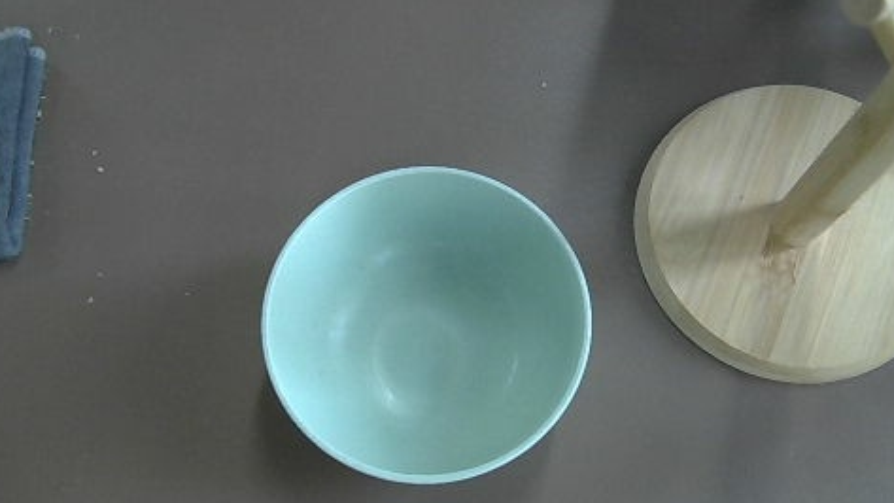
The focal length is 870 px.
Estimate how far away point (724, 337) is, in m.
0.400
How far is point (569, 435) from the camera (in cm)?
39.9
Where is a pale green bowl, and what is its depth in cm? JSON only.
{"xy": [429, 307], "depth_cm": 40.6}
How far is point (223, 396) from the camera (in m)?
0.405
